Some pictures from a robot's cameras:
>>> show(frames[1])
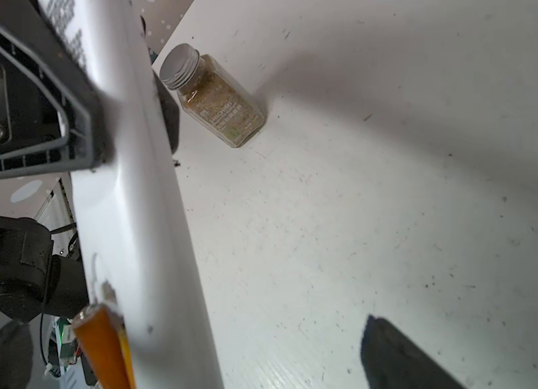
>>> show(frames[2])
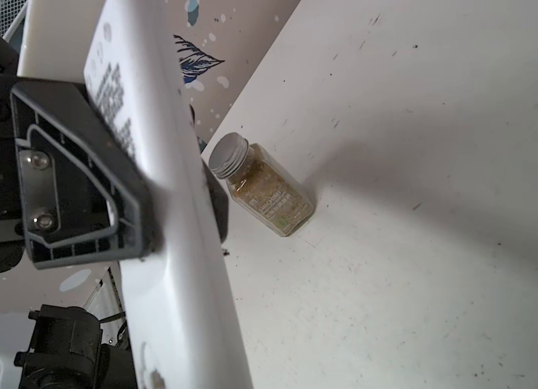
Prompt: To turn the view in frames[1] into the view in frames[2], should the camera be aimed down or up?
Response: Up

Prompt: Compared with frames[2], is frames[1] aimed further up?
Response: No

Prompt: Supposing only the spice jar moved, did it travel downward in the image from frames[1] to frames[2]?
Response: Yes

